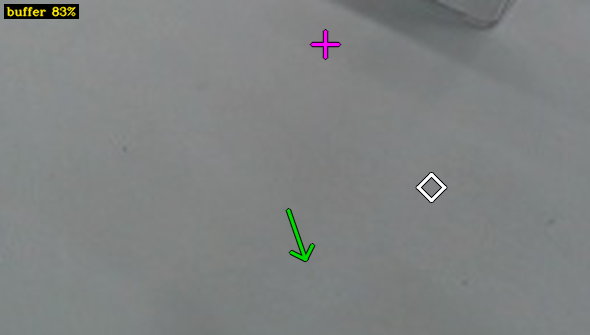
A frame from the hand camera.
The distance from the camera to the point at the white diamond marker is 0.215 m.
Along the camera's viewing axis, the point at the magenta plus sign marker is 0.242 m out.
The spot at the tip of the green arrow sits 0.200 m from the camera.
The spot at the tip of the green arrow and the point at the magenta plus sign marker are 0.088 m apart.
